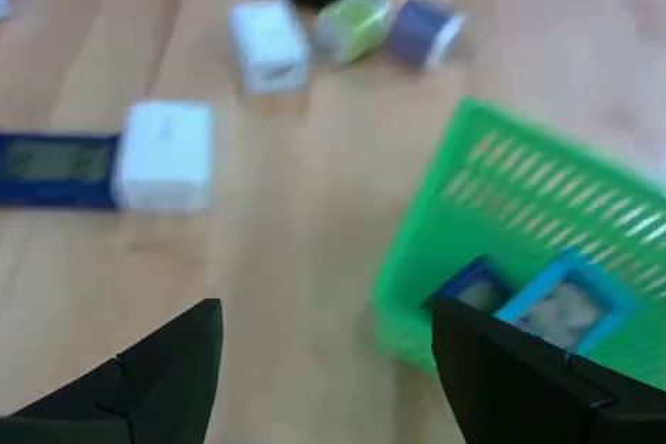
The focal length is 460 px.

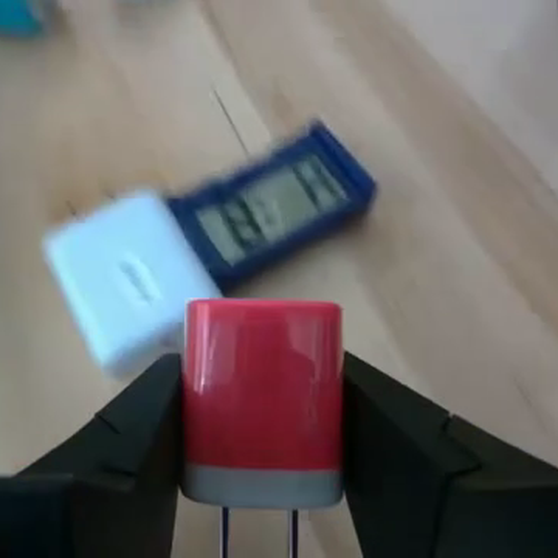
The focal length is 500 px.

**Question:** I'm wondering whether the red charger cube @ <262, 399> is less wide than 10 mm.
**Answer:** No.

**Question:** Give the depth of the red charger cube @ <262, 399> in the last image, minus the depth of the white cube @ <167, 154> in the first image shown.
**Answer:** -125 mm.

